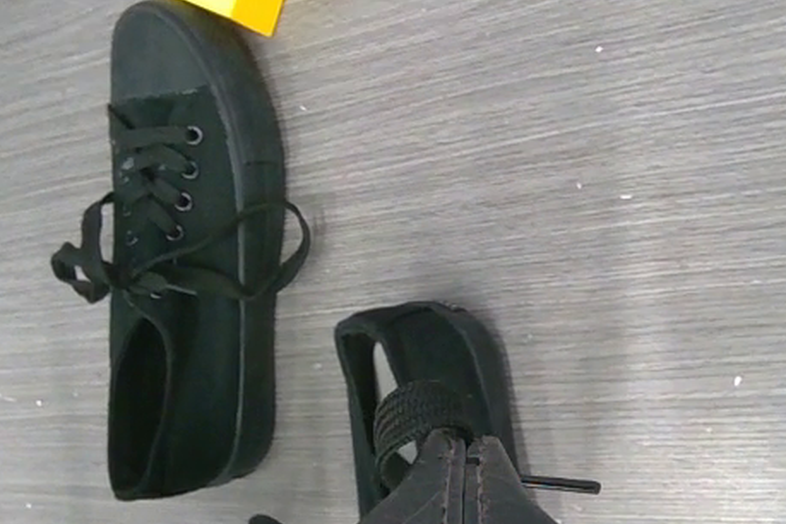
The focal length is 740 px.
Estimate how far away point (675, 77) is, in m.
0.31
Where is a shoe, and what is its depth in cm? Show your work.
Position in the image: (196, 274)
Endpoints: (131, 499), (227, 22)
Span in the image = √((227 − 131)² + (499 − 22)²) = 487 px
Physical span ≈ 24.2 cm
Depth = focal length × physical span / span in the image = 740 × 24.2 / 487 = 36.8 cm
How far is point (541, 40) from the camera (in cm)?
32.7
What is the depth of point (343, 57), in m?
0.37
